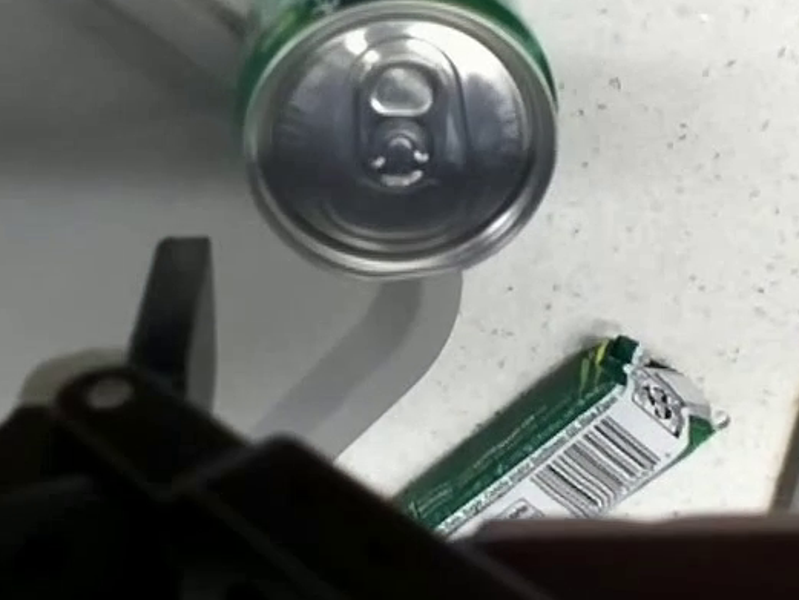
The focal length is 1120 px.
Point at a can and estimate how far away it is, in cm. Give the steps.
Location: (393, 72)
Opposite edges: (243, 66), (548, 66)
Size in pixels = 548 - 243 = 305 px
Actual size ≈ 5.1 cm
Depth = focal length * actual size / size in pixels = 1120 * 5.1 / 305 = 18.7 cm
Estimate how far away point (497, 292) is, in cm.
33.3
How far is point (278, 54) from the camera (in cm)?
18.5
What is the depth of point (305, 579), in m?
0.081
